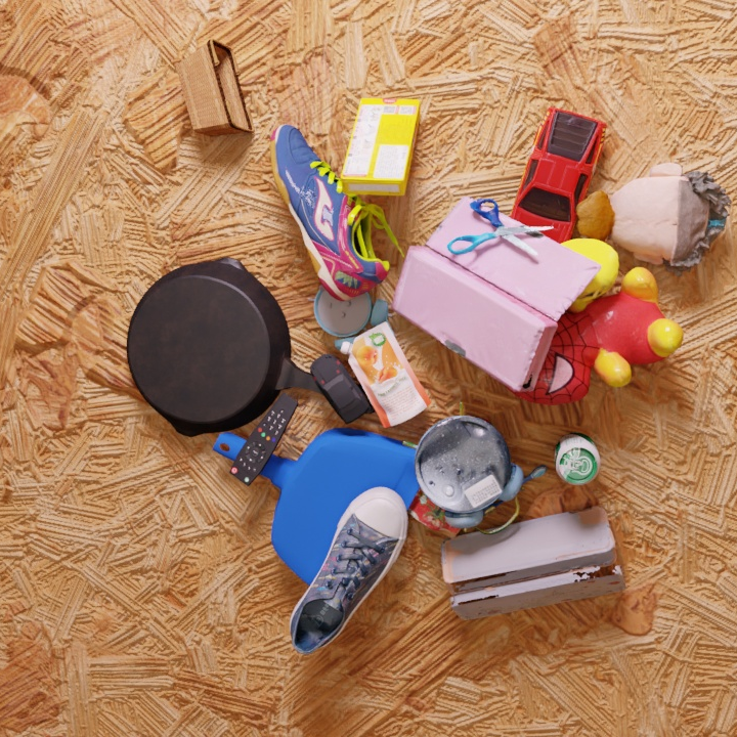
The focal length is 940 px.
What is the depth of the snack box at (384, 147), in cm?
113.4
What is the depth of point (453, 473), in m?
1.175
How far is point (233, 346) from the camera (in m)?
1.202
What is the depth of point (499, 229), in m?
1.101
